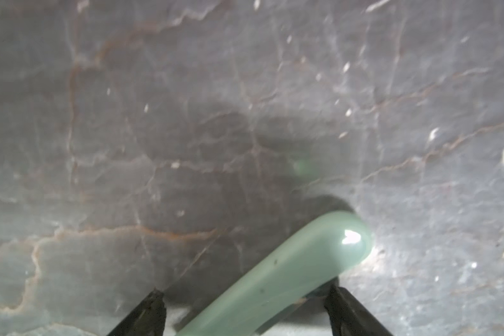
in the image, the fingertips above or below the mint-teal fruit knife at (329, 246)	Below.
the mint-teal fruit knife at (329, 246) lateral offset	0.03 meters to the right.
